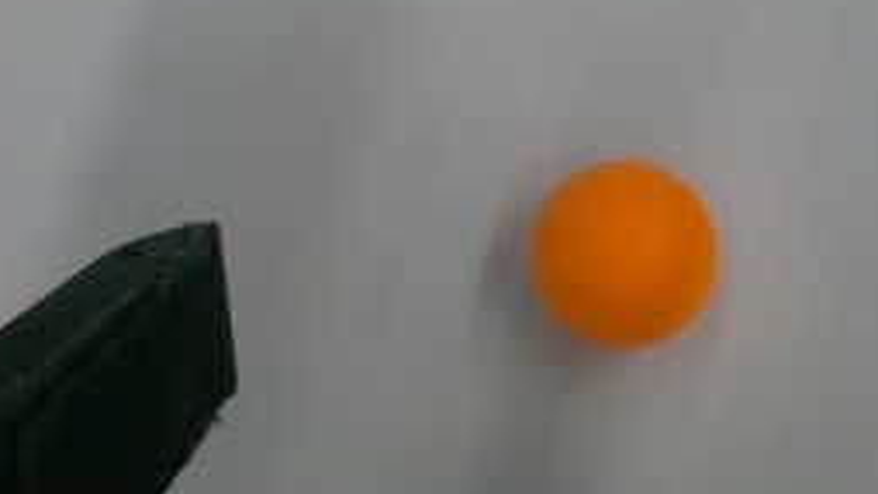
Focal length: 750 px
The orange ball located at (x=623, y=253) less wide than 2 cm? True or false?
false

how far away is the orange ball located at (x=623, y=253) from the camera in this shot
Relative to the camera, the orange ball located at (x=623, y=253) sits at a depth of 5.9 in.

